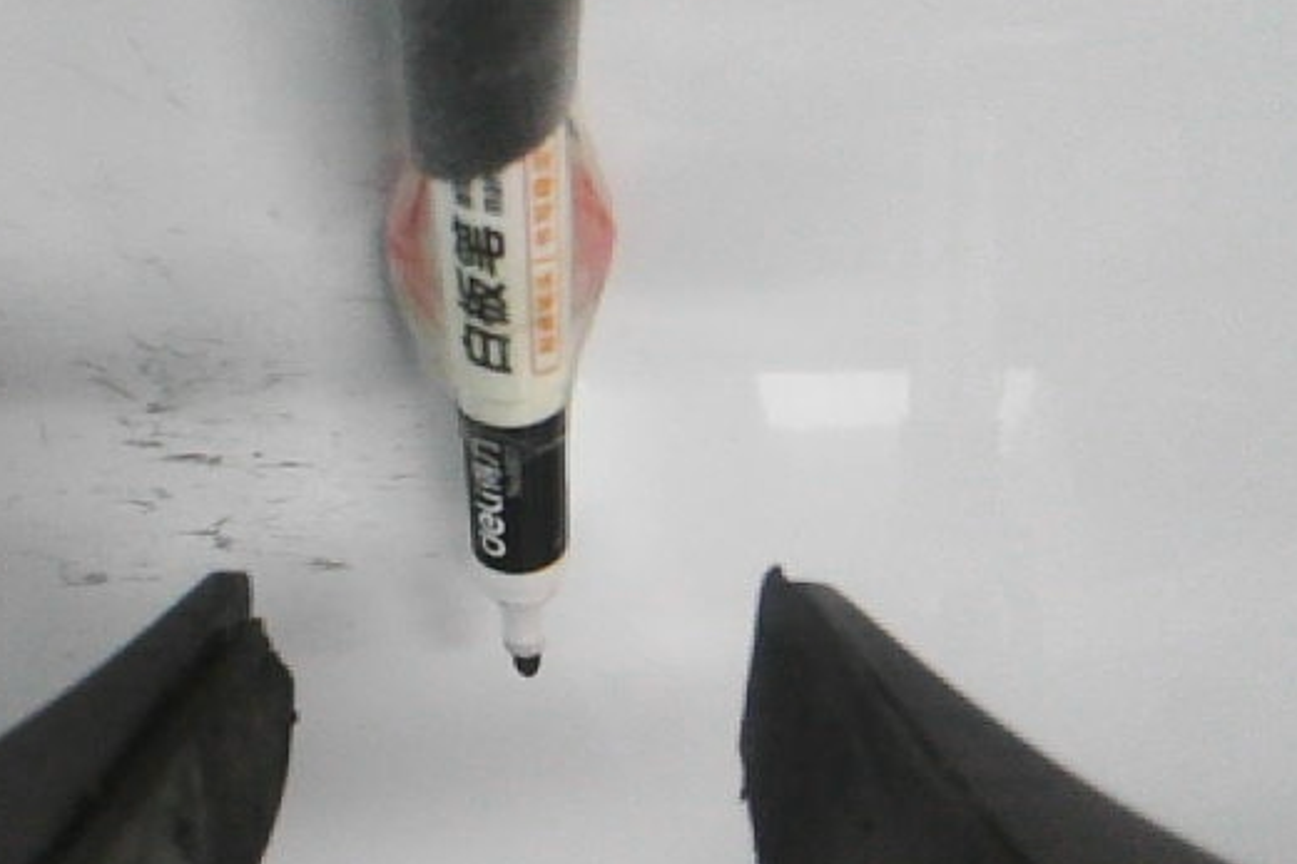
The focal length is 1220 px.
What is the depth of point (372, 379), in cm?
18.3
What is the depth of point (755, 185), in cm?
16.5
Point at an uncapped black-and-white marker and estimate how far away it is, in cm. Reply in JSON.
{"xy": [496, 317], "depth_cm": 14.6}
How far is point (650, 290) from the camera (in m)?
0.175
